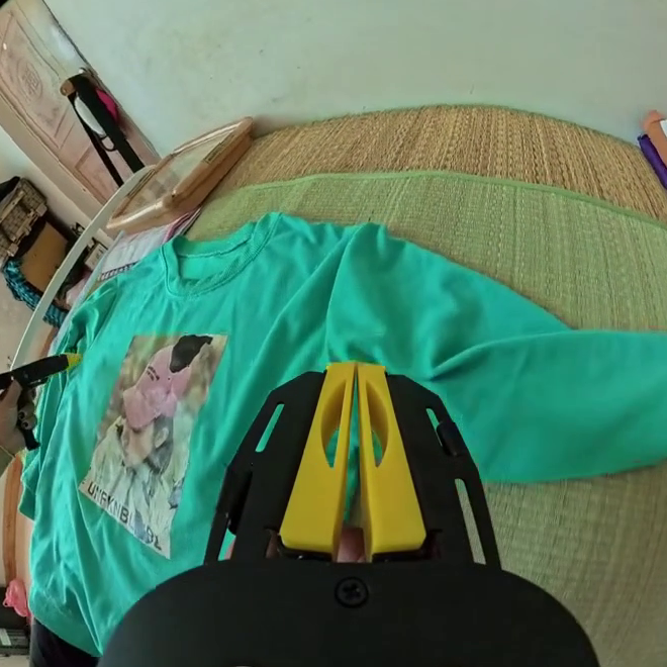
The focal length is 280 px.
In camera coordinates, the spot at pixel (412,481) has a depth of 6.6 centimeters.
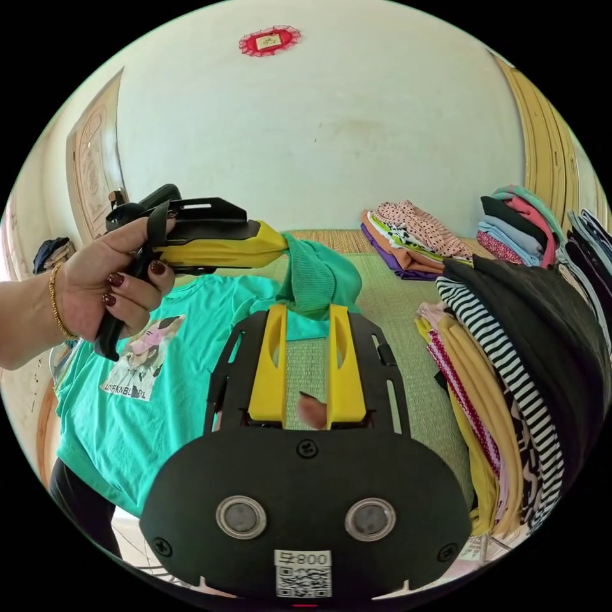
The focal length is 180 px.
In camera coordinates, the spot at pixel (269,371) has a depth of 7.4 centimeters.
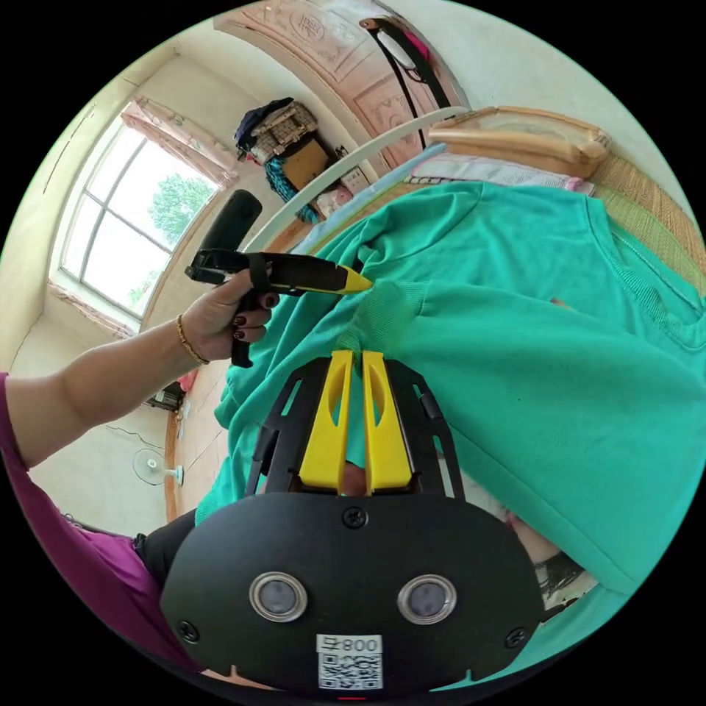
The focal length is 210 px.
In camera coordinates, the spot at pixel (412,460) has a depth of 6.4 centimeters.
